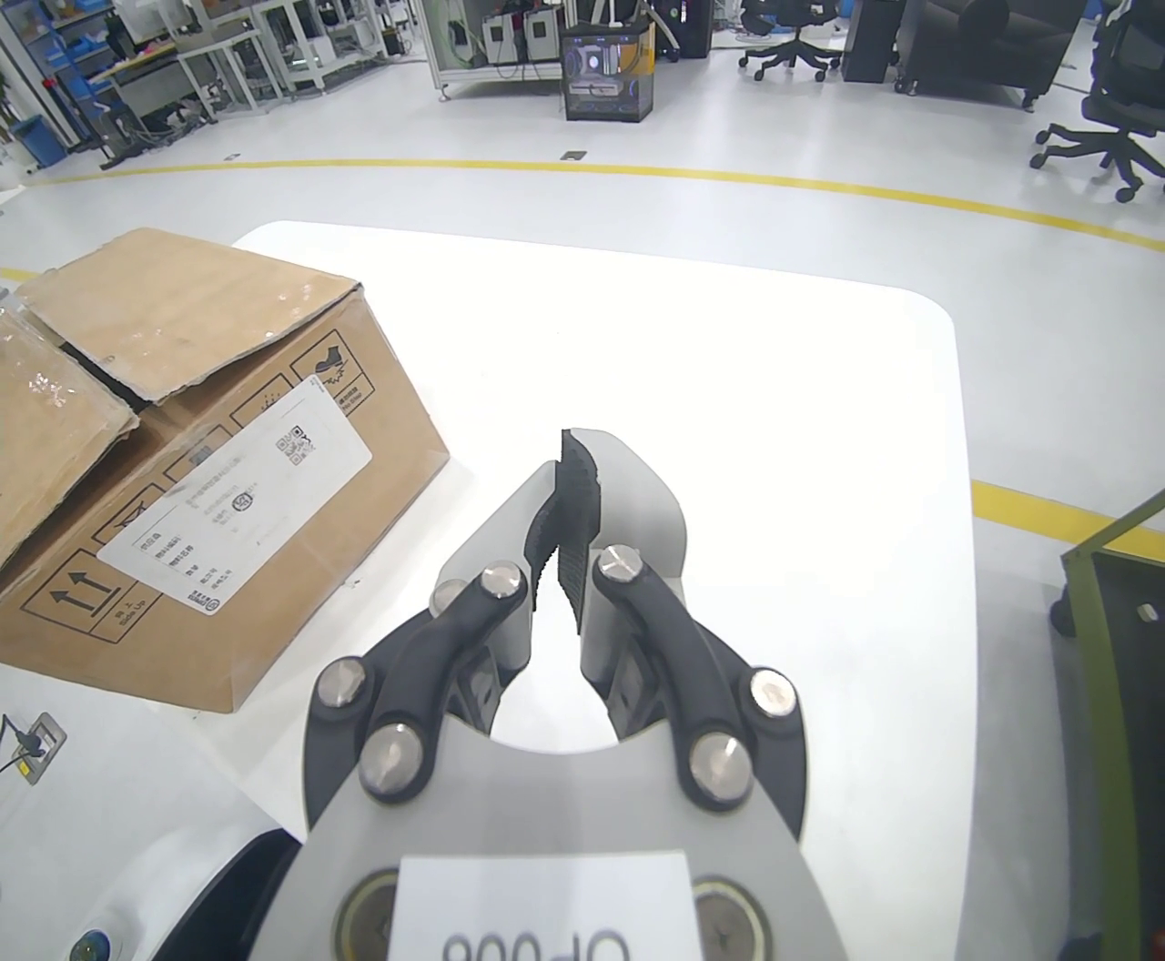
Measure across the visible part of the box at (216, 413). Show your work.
Physical size: about 27.7 cm
Endpoints: (151, 698), (254, 254)
Apparent size = sqrt((254 - 151)^2 + (698 - 254)^2) = 456 px
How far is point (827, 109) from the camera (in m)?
2.247
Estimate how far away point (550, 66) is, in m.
2.612
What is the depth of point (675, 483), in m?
0.334
